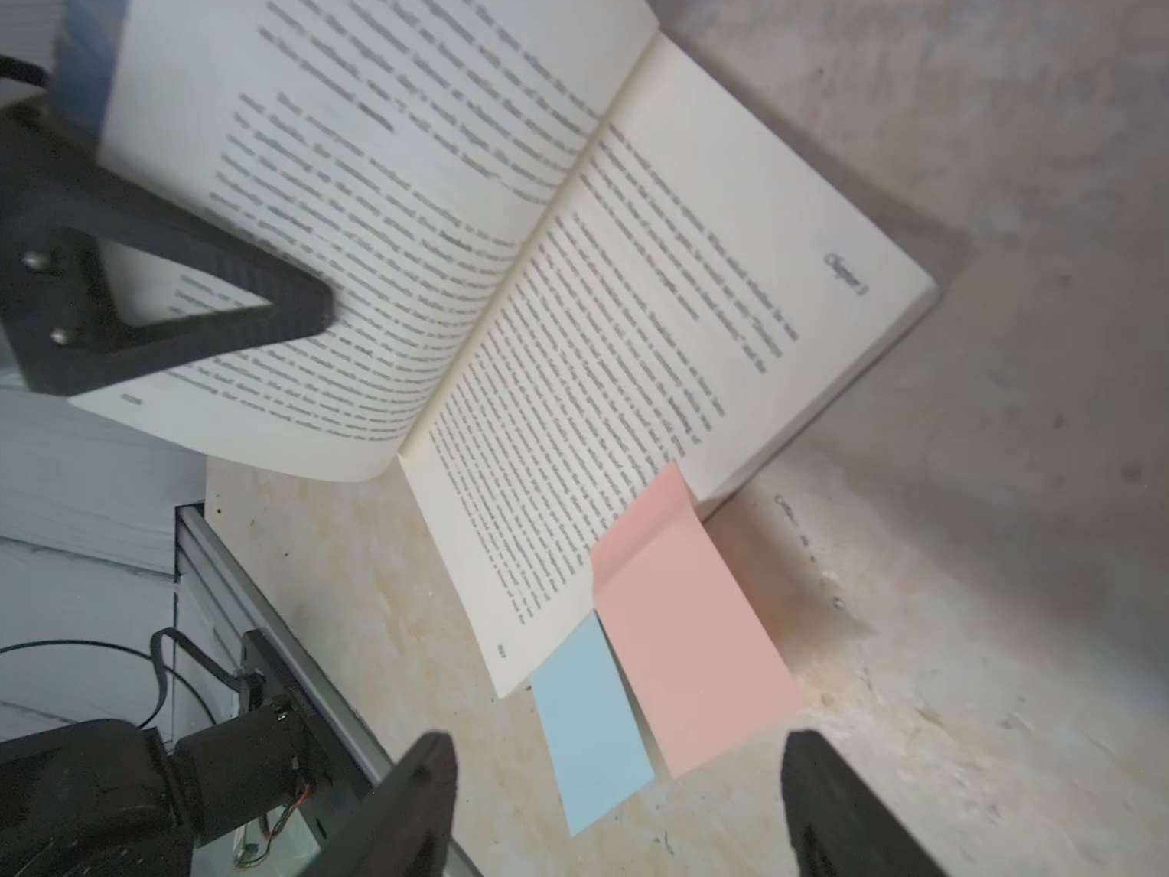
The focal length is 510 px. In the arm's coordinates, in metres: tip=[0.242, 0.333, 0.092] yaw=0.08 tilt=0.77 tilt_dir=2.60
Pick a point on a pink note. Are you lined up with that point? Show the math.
Pink note: pixel (694, 635)
Where the gripper would land if it went straight down: (754, 629)
Gap right in the picture ≈ -0.019 m
Gap up in the picture ≈ -0.007 m
Picture right, in the arm's axes = (cos(yaw), sin(yaw)) = (cos(0.08), sin(0.08)) = (0.997, 0.080)
Picture up, in the arm's axes = (-sin(yaw), cos(yaw)) = (-0.080, 0.997)
Move = gap right × picture right + gap up × picture up = -0.019 × (0.997, 0.080) + (-0.007) × (-0.080, 0.997) = (-0.018, -0.008) m
Goal = tip + move = (0.242, 0.333) + (-0.018, -0.008) = (0.224, 0.325) m
Length of the move = √((-0.018)² + (-0.008)²) = 0.01970 m
Lined up (within 0.02 m)? 0.01970 < 0.02, so yes
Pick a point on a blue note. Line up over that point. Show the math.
Blue note: pixel (596, 729)
Where the gripper would land if it went straight down: (754, 629)
Gap right in the picture ≈ -0.065 m
Gap up in the picture ≈ -0.054 m
Picture right, in the arm's axes = (cos(yaw), sin(yaw)) = (cos(0.08), sin(0.08)) = (0.997, 0.080)
Picture up, in the arm's axes = (-sin(yaw), cos(yaw)) = (-0.080, 0.997)
Move = gap right × picture right + gap up × picture up = -0.065 × (0.997, 0.080) + (-0.054) × (-0.080, 0.997) = (-0.060, -0.059) m
Goal = tip + move = (0.242, 0.333) + (-0.060, -0.059) = (0.182, 0.274) m
Length of the move = √((-0.060)² + (-0.059)²) = 0.084 m
Lined up before the move (within 0.02 m)? 0.084 ≥ 0.02, so no
